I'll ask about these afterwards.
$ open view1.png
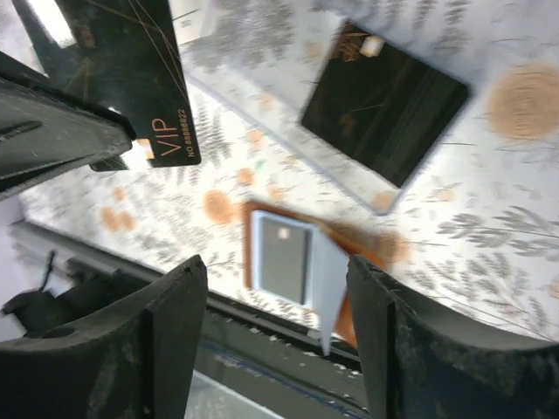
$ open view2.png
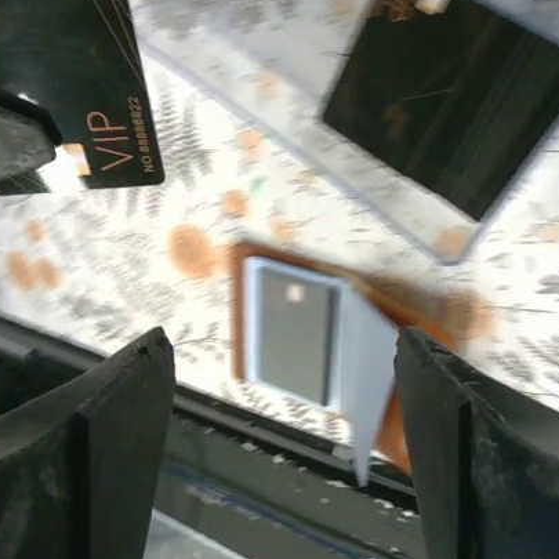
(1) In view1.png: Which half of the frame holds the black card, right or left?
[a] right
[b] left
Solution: [a] right
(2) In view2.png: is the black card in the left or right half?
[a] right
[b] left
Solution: [a] right
